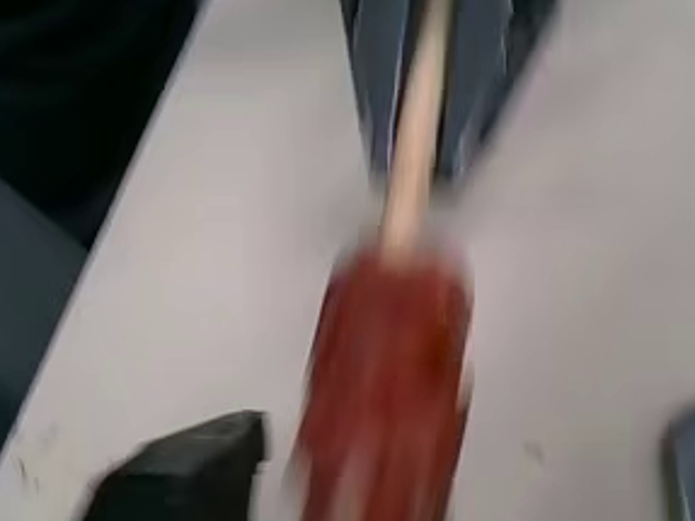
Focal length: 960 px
What depth would a depth sensor at the camera report for the surface at column 475, row 18?
1) 49.4 centimeters
2) 25.4 centimeters
3) 13.1 centimeters
4) 96.0 centimeters
3

Is the surface at column 39, row 236 nearer to the camera than the surface at column 451, row 32, or the other way round?
1) the surface at column 39, row 236
2) the surface at column 451, row 32
2

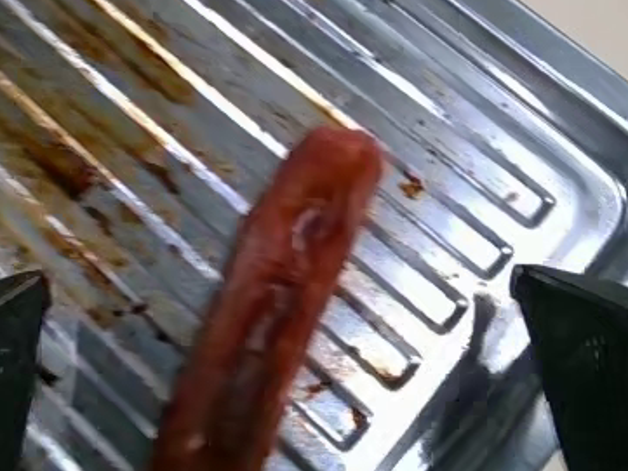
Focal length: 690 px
What depth would a depth sensor at the camera report for the surface at column 434, row 336?
1) 54.8 centimeters
2) 12.1 centimeters
3) 25.7 centimeters
4) 116.7 centimeters
2

Is the surface at column 501, row 127 nearer to the camera than the surface at column 616, row 369, or the other way round?
1) the surface at column 501, row 127
2) the surface at column 616, row 369
2

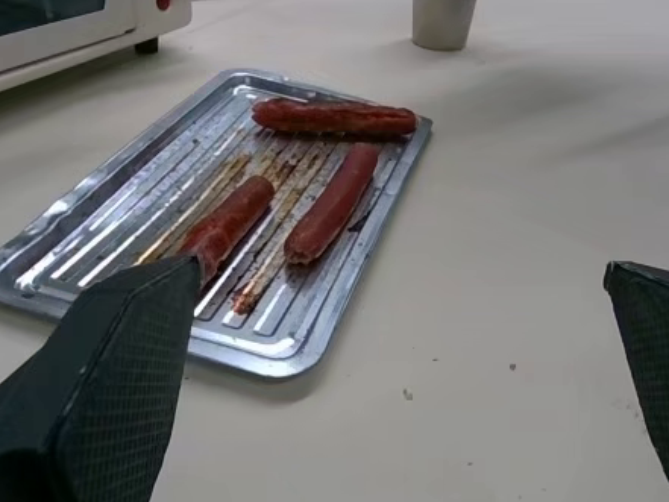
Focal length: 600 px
What depth would a depth sensor at the camera report for the surface at column 373, row 357?
1) 21.3 centimeters
2) 13.9 centimeters
3) 32.7 centimeters
1

Is the surface at column 140, row 373 nearer to the camera than the surface at column 120, row 207, or the other way round?
1) the surface at column 140, row 373
2) the surface at column 120, row 207
1

